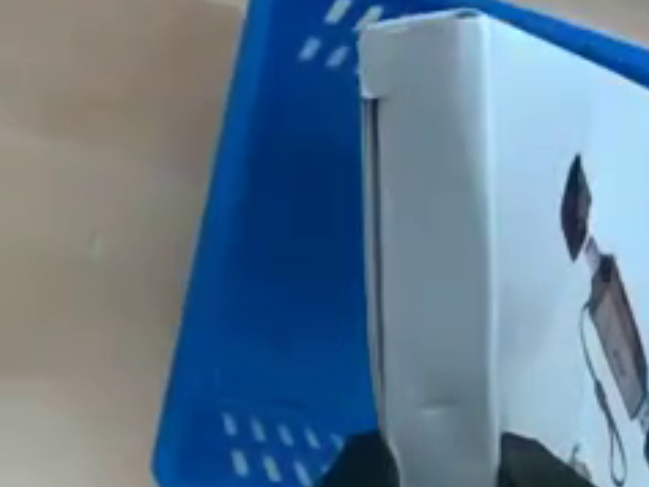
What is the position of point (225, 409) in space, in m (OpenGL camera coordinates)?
(-0.025, -0.043, -0.229)

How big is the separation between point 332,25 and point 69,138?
7.9 centimetres

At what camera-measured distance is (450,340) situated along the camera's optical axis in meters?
0.10

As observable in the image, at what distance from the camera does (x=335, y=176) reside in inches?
9.15

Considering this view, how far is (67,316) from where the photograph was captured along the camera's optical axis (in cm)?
22.8

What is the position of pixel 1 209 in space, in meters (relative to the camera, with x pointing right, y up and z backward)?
(-0.079, 0.008, -0.224)

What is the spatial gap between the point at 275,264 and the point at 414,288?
0.14 metres

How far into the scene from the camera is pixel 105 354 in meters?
0.23

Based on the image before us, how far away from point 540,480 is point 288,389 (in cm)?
14.9

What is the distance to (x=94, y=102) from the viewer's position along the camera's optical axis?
22.9 cm

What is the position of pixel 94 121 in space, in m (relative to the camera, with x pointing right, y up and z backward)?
(-0.057, 0.030, -0.229)

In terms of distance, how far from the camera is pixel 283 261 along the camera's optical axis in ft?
0.77

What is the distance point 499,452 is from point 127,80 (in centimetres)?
16.4

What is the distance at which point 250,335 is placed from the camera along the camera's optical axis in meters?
0.23

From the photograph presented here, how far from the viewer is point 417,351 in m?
0.10

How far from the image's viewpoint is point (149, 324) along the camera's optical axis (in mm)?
232

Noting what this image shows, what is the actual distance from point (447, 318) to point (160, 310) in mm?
146
